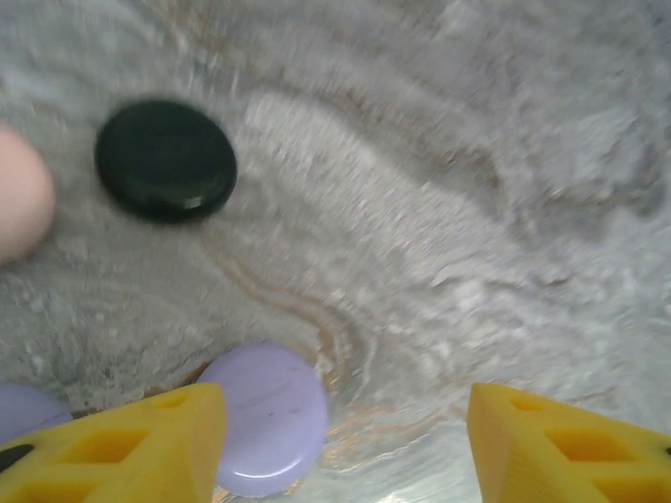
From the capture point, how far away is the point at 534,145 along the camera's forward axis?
296 mm

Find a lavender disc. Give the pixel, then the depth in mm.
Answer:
(267,420), 138 mm

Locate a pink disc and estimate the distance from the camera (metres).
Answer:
(19, 193), 0.121 metres

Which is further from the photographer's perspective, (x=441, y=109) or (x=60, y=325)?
(x=441, y=109)

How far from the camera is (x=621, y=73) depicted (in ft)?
1.328

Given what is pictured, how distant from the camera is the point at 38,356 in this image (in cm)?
12.8

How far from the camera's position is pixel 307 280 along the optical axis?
181 mm

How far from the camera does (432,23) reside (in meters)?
0.275

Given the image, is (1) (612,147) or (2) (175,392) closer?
(2) (175,392)

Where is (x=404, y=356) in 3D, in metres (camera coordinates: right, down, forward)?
(0.030, 0.049, 0.194)

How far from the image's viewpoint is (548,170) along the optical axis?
297 mm

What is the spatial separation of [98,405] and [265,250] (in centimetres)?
8.1

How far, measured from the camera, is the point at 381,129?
226 mm

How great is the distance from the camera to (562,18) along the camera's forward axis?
37.4 cm

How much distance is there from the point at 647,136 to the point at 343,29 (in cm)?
34.1

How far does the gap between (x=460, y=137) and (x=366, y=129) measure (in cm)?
7.2

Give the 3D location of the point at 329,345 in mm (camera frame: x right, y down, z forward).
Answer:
(-5, 40, 178)

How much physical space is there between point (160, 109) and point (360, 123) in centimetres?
10.5

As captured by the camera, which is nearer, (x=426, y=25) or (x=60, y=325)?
(x=60, y=325)

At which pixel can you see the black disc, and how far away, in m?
[166, 159], 0.144 m
